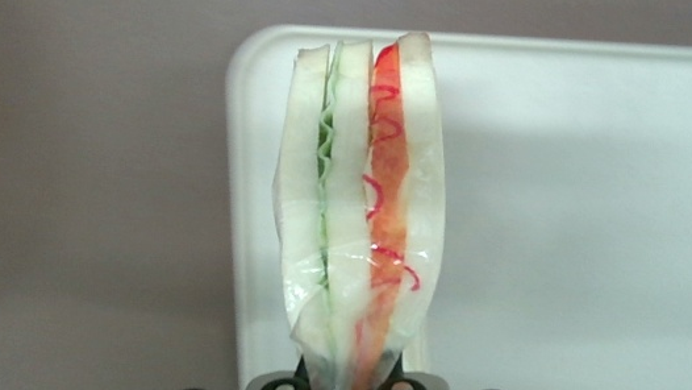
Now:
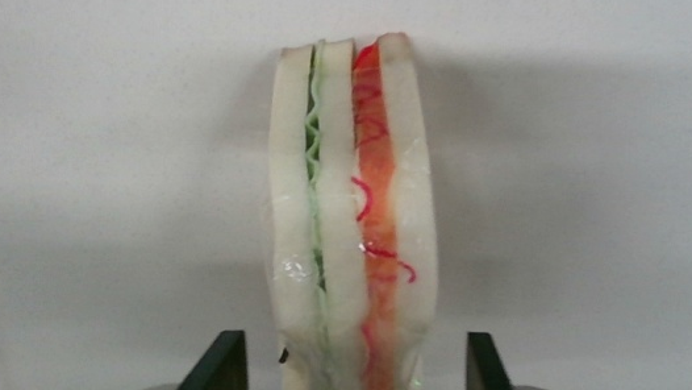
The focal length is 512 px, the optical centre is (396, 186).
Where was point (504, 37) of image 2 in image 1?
[636, 140]
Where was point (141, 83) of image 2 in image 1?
hidden
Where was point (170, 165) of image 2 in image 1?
hidden
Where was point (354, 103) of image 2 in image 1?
moved
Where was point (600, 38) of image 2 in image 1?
out of view
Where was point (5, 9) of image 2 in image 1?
hidden
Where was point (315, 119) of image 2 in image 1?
moved
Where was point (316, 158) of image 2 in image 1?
moved
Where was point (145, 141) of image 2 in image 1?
hidden
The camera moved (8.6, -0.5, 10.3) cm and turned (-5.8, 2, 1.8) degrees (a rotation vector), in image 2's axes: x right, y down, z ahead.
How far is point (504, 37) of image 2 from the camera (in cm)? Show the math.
Match in image 1: (636, 140)
Lens distortion: small
With the camera's turn undone = (636, 140) rotated by (5.8, -2, -1.8) degrees = (616, 81)
Disparity in x = 616 - 504 = 112 px
Pixels from centre = 616 - 396 = 220 px
Depth = (focal length * move right - pixels from centre * move ahead) / disparity = (512 * 8.6 - 220 * 10.3) / 112 = (4403.2 - 2266) / 112 = 2137.2 / 112 = 19.1 cm
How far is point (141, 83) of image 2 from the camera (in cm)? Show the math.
Match in image 1: hidden, so can't triangulate
Depth by eye ~ 18.6 cm
